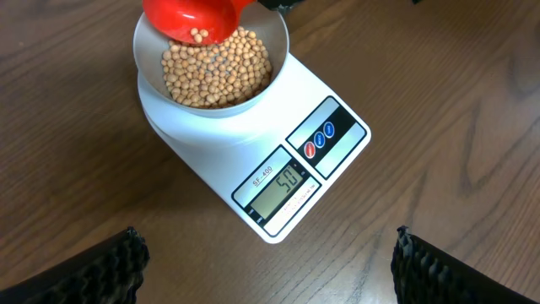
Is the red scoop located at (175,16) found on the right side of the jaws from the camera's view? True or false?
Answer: false
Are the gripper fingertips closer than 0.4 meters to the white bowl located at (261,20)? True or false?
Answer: true
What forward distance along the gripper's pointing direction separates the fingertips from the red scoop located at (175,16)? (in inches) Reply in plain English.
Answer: Counting only the direction the gripper points, the red scoop located at (175,16) is ahead of the jaw tips by 6.0 inches.
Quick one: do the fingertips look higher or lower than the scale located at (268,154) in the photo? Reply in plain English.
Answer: The fingertips are lower in the photo.
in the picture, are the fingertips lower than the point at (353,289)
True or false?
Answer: False.
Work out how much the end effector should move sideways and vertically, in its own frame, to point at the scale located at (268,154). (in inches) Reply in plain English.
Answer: To center the scale located at (268,154) on the tool axis, the gripper moves 0.1 inches left and 1.7 inches down.
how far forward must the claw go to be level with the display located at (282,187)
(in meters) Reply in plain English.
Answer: Ignoring sideways offset, the display located at (282,187) is ahead of the fingertips along the approach axis by 0.143 meters.
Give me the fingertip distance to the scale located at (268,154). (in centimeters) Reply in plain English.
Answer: The separation between the fingertips and the scale located at (268,154) measures 16.4 centimeters.
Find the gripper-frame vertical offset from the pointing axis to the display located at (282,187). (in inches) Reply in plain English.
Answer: The TCP, moving up or down in gripper coordinates to center on the display located at (282,187), needs to go 2.7 inches down.
